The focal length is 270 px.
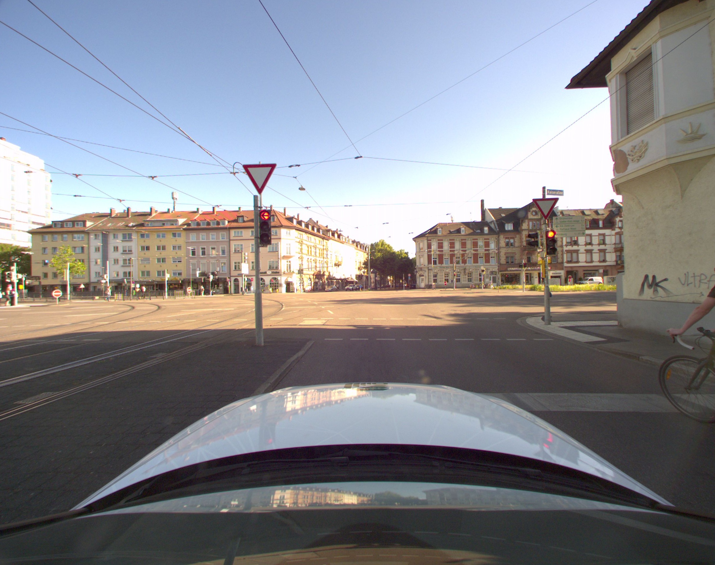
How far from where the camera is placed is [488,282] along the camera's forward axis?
57.0 m

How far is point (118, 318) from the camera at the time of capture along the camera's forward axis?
12.5 meters

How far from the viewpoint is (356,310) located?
1373 centimetres

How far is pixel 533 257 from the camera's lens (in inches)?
2228

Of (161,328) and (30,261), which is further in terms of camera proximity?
(30,261)

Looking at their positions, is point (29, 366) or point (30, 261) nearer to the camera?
point (29, 366)

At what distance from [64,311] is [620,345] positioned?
2859cm

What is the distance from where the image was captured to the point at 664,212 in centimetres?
650

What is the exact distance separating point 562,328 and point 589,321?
164cm

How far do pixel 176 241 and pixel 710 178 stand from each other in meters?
71.6

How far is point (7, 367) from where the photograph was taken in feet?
15.7

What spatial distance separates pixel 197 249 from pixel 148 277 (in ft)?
41.1

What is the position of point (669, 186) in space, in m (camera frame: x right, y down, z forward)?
(7.20, -2.19, 6.28)

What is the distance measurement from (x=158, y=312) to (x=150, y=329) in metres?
7.81

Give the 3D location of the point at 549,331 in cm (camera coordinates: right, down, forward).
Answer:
(551, 147, 791)

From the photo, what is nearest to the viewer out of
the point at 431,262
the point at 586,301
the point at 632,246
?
the point at 632,246

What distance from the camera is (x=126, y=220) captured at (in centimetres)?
6192

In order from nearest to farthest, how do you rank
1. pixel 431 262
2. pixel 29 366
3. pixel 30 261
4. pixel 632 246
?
pixel 29 366 → pixel 632 246 → pixel 431 262 → pixel 30 261

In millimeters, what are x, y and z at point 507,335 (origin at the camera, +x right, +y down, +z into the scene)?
(4007, 1501, 7415)

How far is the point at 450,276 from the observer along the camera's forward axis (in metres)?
57.5

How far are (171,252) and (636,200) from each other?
7102 cm

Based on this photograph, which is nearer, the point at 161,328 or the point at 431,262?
the point at 161,328

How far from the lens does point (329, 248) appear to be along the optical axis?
254 feet
